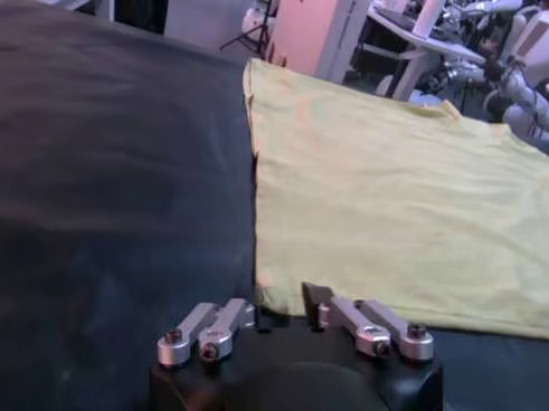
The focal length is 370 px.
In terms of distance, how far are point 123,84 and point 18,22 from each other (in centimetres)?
18.9

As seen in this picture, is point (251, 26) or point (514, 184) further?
point (251, 26)

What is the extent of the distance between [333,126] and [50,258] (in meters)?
0.377

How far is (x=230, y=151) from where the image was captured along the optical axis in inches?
14.76

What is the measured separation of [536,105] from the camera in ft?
5.447

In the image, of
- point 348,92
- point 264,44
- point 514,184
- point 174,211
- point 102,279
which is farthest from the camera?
point 264,44

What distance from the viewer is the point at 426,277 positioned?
0.987 ft

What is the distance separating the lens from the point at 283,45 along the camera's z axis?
1.627 metres

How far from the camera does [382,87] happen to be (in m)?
3.076

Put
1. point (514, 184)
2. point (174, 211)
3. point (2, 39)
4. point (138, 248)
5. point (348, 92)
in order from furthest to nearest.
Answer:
point (348, 92) > point (514, 184) > point (2, 39) > point (174, 211) > point (138, 248)

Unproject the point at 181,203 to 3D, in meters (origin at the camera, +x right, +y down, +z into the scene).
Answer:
(-0.074, -0.001, 0.292)

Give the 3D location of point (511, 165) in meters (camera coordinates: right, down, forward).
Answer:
(0.370, -0.062, 0.576)

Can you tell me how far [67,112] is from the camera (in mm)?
344

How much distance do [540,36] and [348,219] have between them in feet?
6.766

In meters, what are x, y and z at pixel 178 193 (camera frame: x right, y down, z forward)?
(-0.079, -0.010, 0.299)

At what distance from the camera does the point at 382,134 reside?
1.716 feet

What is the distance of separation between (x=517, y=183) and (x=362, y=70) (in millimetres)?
3675

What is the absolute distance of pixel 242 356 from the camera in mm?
155

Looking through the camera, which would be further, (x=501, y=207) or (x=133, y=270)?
(x=501, y=207)

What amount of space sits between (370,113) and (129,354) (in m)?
0.503

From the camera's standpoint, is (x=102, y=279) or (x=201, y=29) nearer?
(x=102, y=279)

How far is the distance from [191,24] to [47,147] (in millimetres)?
3768

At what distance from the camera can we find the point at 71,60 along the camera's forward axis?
16.81 inches
